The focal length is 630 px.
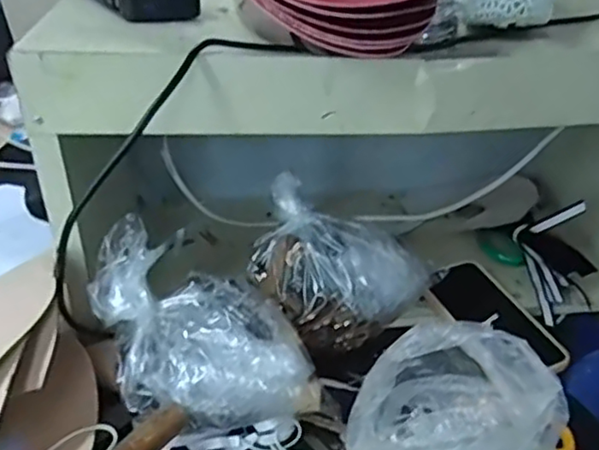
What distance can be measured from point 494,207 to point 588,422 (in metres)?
0.29

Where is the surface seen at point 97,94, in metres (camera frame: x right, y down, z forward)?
(-0.149, -0.096, 0.497)

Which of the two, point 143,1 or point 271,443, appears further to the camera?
point 143,1

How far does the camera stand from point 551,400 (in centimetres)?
38.4

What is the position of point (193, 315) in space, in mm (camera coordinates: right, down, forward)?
(-82, 72, 505)

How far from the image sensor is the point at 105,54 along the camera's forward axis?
0.48m

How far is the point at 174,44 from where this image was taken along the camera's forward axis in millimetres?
537

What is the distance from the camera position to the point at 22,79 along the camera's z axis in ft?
1.57

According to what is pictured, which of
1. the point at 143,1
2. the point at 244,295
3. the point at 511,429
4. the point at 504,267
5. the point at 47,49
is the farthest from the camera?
the point at 504,267

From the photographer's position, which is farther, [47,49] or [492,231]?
[492,231]

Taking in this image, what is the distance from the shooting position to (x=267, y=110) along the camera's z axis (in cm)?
50.8

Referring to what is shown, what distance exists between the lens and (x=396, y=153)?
808 mm

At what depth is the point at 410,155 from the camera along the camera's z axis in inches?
31.82

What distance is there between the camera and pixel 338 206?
87.7cm

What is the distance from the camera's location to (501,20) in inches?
21.56

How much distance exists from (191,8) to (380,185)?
34.7 centimetres

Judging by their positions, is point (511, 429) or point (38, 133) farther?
point (38, 133)

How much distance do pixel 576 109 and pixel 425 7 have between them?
27.4cm

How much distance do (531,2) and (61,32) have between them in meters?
0.38

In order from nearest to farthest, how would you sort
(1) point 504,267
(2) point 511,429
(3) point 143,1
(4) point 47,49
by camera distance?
(2) point 511,429, (4) point 47,49, (3) point 143,1, (1) point 504,267

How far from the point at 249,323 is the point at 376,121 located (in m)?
0.19

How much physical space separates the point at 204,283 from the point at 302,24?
0.22 meters

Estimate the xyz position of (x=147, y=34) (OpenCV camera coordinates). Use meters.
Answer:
(-0.125, -0.158, 0.555)
